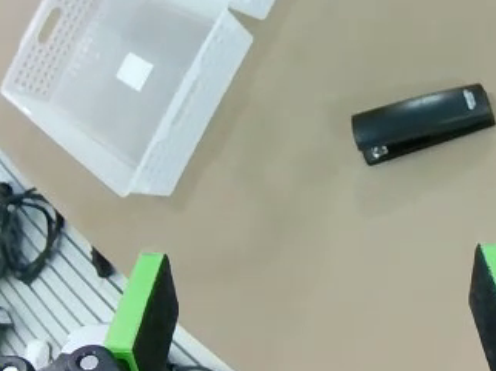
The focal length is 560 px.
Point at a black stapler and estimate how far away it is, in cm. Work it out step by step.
Location: (404, 127)
Endpoints: (356, 141), (489, 101)
Size in pixels = sqrt((489 - 356)^2 + (141 - 101)^2) = 139 px
Physical size: about 11.4 cm
Distance = focal length * physical size / size in pixels = 560 * 11.4 / 139 = 45.9 cm
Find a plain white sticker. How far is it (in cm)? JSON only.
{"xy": [134, 70], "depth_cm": 65.1}
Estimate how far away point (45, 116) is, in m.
0.63
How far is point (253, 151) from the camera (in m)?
0.55
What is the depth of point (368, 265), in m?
0.47
